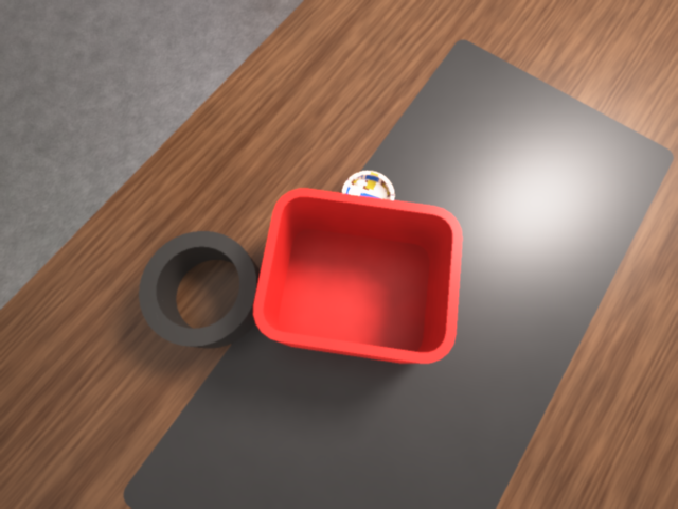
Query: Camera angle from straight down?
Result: 16 degrees.
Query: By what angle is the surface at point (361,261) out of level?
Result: 0 degrees.
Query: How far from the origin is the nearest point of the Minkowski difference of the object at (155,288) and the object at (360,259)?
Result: 1.0 centimetres.
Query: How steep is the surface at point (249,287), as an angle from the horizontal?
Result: 1 degree.
